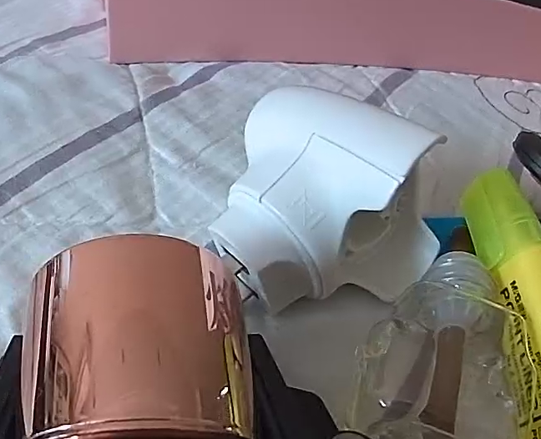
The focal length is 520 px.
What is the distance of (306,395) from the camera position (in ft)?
0.313

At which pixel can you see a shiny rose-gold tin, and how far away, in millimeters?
(137, 386), 78 millimeters

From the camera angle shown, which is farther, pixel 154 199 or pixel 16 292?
pixel 154 199

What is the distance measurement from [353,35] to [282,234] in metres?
0.142

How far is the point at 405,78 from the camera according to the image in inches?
9.49

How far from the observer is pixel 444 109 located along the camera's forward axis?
229 millimetres

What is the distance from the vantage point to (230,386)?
87 millimetres

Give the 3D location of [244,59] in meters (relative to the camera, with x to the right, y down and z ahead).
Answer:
(-0.010, -0.070, 0.220)

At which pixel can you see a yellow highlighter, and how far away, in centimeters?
(533, 335), 12.1 centimeters

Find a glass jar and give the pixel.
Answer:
(437, 369)

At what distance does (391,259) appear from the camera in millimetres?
149

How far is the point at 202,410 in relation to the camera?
0.261ft

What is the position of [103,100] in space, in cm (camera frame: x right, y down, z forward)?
(-6.1, -4.5, 18.1)

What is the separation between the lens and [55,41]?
20.6 centimetres

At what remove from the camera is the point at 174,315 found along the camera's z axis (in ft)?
0.290

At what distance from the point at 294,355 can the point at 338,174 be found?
46 mm

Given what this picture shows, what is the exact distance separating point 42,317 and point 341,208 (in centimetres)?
6.9

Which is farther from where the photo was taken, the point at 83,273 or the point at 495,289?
the point at 495,289

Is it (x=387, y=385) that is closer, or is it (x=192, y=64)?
(x=387, y=385)

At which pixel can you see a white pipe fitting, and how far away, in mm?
(329, 210), 119 mm

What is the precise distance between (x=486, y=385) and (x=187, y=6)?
172mm
